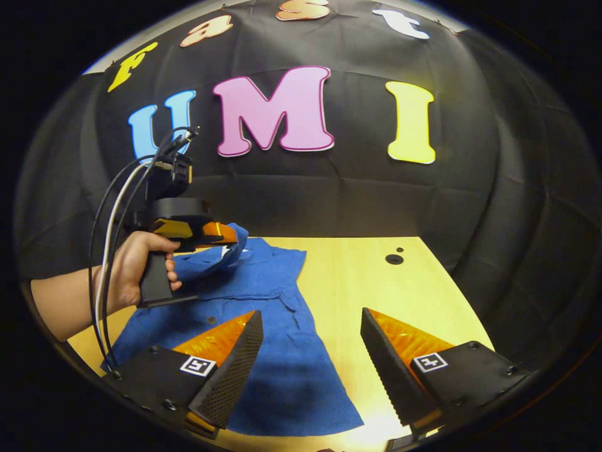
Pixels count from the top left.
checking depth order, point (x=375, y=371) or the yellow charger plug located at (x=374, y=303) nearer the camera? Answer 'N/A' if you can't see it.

N/A

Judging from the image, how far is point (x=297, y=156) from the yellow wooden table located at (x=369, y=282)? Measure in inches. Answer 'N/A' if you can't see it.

17.3 in

